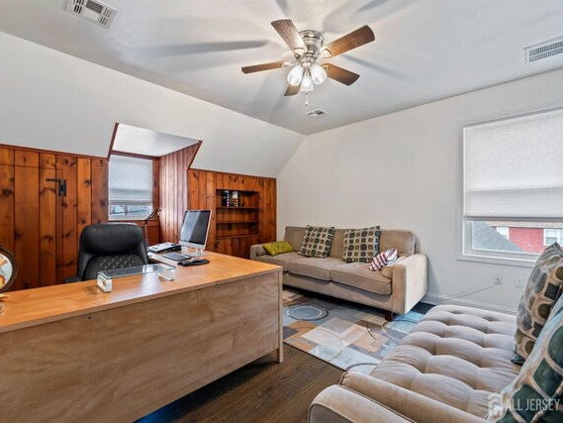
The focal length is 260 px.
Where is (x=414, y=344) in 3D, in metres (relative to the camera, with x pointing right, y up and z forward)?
(0.71, -0.71, 1.40)

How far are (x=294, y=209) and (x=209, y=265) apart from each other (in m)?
3.10

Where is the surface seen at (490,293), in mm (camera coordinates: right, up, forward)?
(2326, -918, 2938)

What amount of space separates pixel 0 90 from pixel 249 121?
8.52ft

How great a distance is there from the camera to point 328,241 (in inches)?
158

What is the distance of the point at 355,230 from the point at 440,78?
205cm

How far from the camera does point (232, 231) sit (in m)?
4.98

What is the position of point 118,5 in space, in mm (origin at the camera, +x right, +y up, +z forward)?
(-1083, 1361, 1686)

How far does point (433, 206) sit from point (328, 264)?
5.02ft

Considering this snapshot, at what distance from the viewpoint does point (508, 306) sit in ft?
9.27

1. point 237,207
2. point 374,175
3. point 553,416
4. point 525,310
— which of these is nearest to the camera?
point 553,416

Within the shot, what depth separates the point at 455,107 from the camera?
316 centimetres

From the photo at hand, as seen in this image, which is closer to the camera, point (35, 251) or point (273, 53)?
point (273, 53)

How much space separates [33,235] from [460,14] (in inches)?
173

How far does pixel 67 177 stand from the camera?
3.00 meters

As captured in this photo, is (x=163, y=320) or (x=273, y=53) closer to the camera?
(x=163, y=320)

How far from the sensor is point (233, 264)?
84.7 inches

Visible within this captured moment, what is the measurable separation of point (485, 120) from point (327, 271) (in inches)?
98.5

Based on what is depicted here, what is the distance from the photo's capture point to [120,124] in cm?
303

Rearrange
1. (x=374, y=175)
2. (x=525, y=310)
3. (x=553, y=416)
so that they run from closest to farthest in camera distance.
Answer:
1. (x=553, y=416)
2. (x=525, y=310)
3. (x=374, y=175)

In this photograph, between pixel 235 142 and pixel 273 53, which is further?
pixel 235 142

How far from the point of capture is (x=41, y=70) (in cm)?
225

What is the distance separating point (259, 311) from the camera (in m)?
1.91
